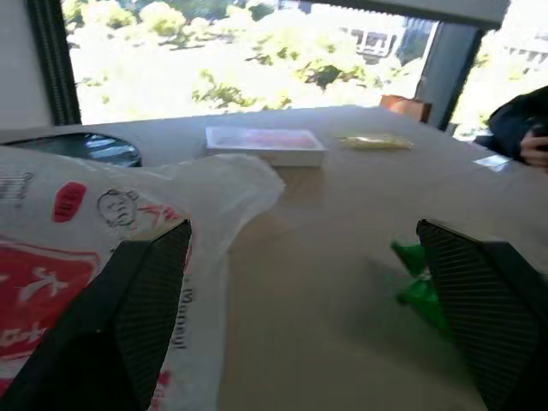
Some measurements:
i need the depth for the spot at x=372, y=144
618 mm
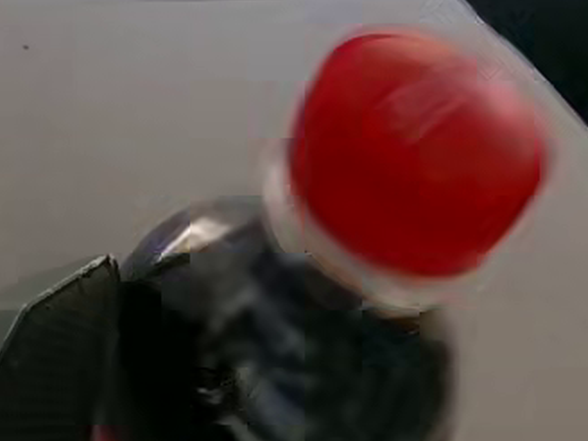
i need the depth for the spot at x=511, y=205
72 mm
